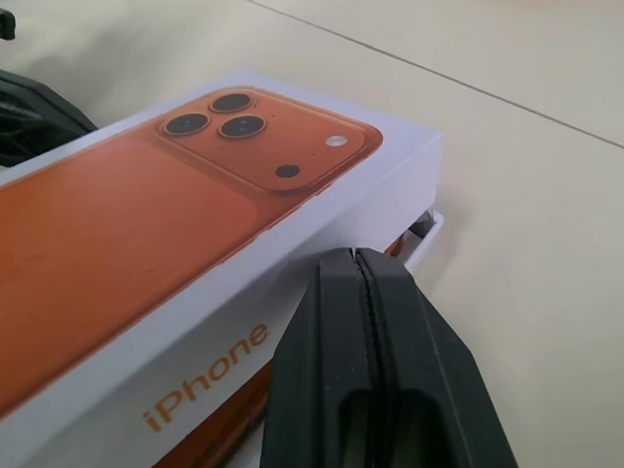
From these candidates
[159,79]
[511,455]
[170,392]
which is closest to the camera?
[511,455]

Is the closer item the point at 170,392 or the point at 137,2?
the point at 170,392

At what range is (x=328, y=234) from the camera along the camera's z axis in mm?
99

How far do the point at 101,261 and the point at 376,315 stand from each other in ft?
0.202

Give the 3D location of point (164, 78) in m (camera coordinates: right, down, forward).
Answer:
(-0.078, -0.082, 0.222)

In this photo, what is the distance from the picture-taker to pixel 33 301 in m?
0.086

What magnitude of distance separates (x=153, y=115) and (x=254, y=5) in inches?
6.30

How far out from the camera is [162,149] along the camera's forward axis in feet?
0.426

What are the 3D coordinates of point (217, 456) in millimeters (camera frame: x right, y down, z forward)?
(-22, 51, 95)

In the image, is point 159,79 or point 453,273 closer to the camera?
point 453,273

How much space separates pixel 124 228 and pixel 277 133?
0.054 meters

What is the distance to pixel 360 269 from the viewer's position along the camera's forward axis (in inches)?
3.44

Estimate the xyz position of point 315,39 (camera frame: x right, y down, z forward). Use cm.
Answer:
(0.2, -11.2, 24.3)

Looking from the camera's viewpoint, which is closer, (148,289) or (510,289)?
(148,289)

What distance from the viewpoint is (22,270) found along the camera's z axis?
0.303 ft

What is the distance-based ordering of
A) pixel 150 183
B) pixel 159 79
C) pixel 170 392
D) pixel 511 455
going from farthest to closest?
pixel 159 79, pixel 150 183, pixel 170 392, pixel 511 455

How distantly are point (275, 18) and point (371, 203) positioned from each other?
0.198m

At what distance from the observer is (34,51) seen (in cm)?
23.6

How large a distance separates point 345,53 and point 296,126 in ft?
0.402

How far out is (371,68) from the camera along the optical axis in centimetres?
22.5

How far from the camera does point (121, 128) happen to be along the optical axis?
0.142 meters

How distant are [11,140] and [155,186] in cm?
7.4

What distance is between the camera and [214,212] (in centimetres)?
10.3
